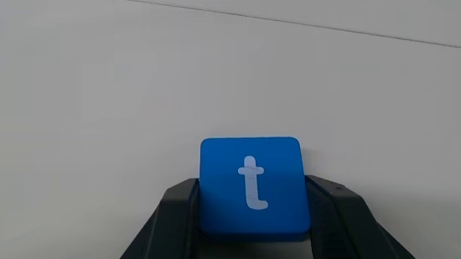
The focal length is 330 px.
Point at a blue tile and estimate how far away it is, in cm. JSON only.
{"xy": [251, 178], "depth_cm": 9.4}
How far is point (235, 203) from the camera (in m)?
0.091
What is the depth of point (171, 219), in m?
0.071
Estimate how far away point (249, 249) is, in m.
0.104
